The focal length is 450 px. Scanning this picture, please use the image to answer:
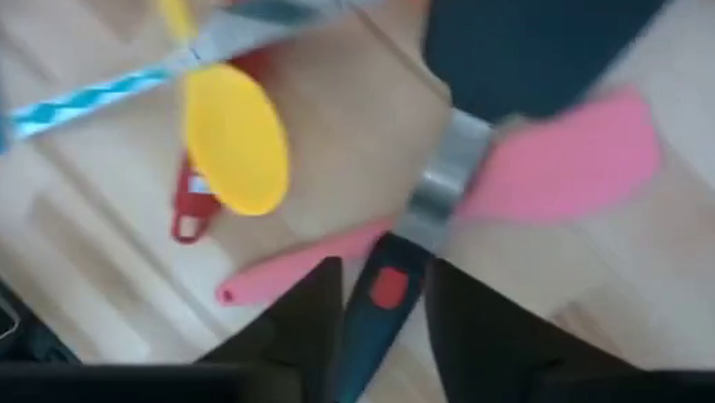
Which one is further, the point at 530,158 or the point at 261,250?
the point at 261,250

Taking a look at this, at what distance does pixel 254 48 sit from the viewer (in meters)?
0.194

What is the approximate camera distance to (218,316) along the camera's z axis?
0.244 meters

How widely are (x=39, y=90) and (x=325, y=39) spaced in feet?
0.539

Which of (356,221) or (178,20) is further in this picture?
(356,221)

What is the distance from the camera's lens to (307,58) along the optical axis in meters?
0.192

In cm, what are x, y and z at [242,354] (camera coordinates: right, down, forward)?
(-1.5, 2.0, 5.9)

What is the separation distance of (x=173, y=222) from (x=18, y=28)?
0.133 metres

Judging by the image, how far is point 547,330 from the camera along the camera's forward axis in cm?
6.7

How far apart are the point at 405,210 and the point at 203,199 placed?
0.096m

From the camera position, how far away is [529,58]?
16.2 cm

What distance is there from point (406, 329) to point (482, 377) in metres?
0.150

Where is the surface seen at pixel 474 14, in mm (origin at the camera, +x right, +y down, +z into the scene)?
(42, -67, 161)

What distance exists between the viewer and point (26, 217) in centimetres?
26.2

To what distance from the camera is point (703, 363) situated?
0.606 ft

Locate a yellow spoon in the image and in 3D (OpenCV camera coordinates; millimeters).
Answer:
(235, 149), at (-49, -21, 177)

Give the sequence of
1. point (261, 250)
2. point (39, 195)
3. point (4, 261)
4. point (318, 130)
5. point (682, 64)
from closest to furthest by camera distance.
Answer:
point (682, 64)
point (318, 130)
point (261, 250)
point (39, 195)
point (4, 261)

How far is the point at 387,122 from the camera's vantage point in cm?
19.0

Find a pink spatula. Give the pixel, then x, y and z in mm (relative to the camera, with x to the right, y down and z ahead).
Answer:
[550,162], at (75, -15, 176)
